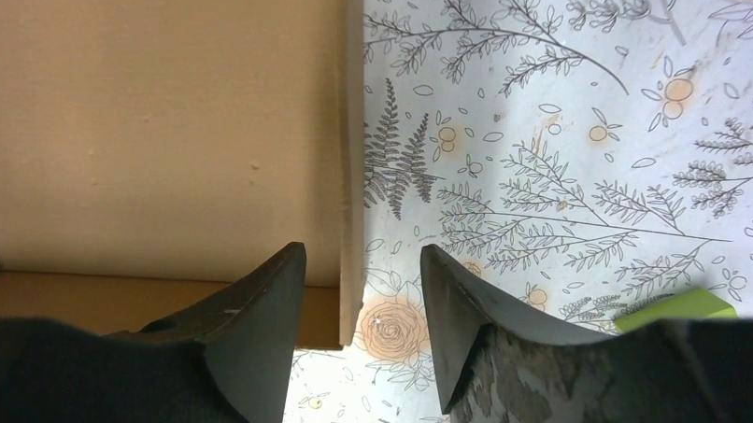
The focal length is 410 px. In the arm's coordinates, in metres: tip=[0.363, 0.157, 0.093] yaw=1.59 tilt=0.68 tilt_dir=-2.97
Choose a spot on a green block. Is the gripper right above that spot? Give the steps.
Green block: pixel (691, 305)
Spot straight below the gripper: (382, 204)
Gap right in the image ≈ 0.171 m
Gap up in the image ≈ -0.053 m
Image right, in the arm's axes = (cos(yaw), sin(yaw)) = (cos(1.59), sin(1.59)) = (-0.019, 1.000)
Image up, in the arm's axes = (-sin(yaw), cos(yaw)) = (-1.000, -0.019)
Move = gap right * image right + gap up * image up = 0.171 * (-0.019, 1.000) + (-0.053) * (-1.000, -0.019) = (0.050, 0.172) m
Target = tip + move = (0.363, 0.157) + (0.050, 0.172) = (0.413, 0.329) m
Length of the move = sqrt(0.050^2 + 0.172^2) = 0.179 m
Lined up (within 0.02 m)? 0.179 >= 0.02, so no
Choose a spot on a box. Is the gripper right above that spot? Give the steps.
Box: pixel (163, 100)
Spot straight below the gripper: (382, 204)
Gap right in the image ≈ -0.127 m
Gap up in the image ≈ 0.059 m
Image right, in the arm's axes = (cos(yaw), sin(yaw)) = (cos(1.59), sin(1.59)) = (-0.019, 1.000)
Image up, in the arm's axes = (-sin(yaw), cos(yaw)) = (-1.000, -0.019)
Move = gap right * image right + gap up * image up = -0.127 * (-0.019, 1.000) + 0.059 * (-1.000, -0.019) = (-0.057, -0.128) m
Target = tip + move = (0.363, 0.157) + (-0.057, -0.128) = (0.306, 0.029) m
Length of the move = sqrt((-0.057)^2 + (-0.128)^2) = 0.140 m
Lined up (within 0.02 m)? 0.140 >= 0.02, so no
